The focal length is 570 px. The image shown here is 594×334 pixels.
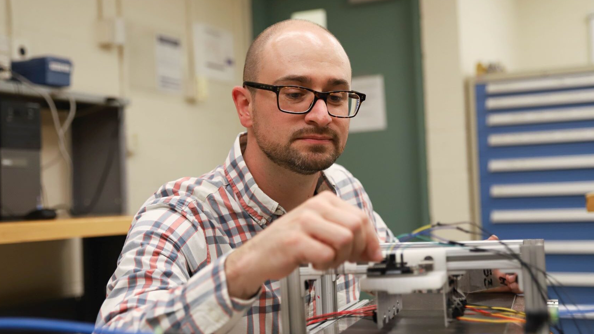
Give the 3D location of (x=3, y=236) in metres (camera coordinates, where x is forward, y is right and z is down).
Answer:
(1.43, -0.74, 0.18)

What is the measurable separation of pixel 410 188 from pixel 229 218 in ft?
7.61

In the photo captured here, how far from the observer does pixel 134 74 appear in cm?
270

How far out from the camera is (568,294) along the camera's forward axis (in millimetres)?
2648

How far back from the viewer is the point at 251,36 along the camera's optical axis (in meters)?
3.59

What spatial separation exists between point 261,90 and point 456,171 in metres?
2.08

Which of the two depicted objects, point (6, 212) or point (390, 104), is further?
point (390, 104)

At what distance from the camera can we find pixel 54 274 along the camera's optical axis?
2243mm

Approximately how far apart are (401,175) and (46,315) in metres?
2.04

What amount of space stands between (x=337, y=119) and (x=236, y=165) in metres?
0.23

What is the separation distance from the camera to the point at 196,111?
3107mm

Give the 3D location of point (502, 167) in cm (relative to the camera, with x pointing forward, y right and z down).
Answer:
(288, 102, 0)

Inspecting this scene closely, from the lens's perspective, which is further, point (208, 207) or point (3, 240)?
point (3, 240)

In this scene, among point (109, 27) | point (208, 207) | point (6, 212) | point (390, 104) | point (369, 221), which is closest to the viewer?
point (369, 221)

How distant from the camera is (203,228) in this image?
1066mm

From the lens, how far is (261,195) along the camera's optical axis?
1128mm

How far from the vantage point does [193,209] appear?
3.48 ft

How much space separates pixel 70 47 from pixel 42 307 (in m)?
1.05

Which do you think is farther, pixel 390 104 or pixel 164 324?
pixel 390 104

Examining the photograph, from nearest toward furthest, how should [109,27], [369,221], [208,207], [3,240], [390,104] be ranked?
[369,221], [208,207], [3,240], [109,27], [390,104]

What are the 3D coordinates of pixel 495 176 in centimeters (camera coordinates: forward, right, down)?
(290, 100, 5)

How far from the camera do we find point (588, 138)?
2708mm

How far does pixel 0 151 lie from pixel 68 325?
1.39 meters
